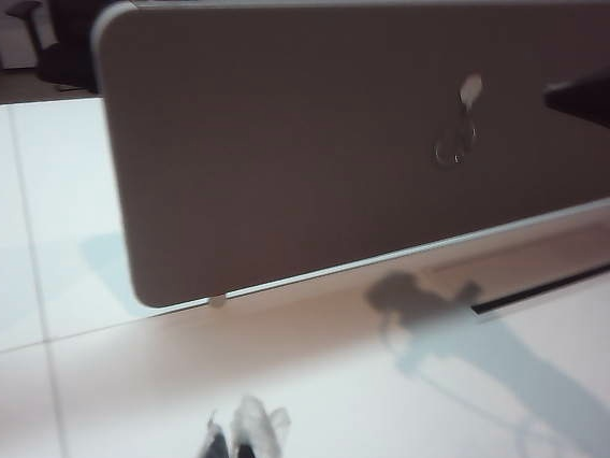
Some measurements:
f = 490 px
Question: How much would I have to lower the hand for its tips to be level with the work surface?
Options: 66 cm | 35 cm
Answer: 35 cm

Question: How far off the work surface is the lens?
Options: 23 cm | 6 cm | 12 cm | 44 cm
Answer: 44 cm

